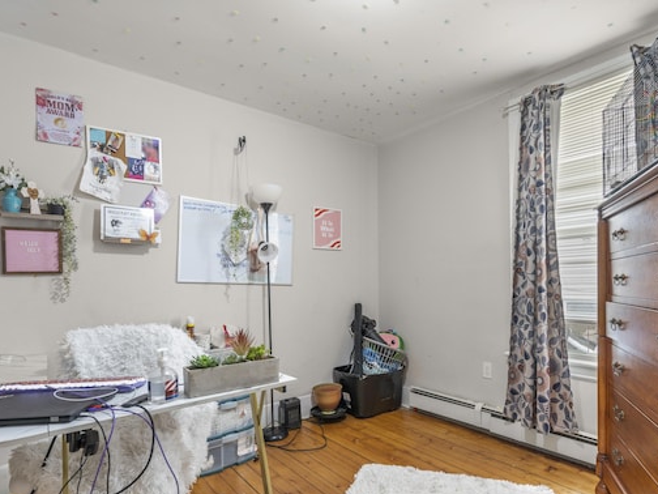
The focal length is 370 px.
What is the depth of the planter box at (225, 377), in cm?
133.0
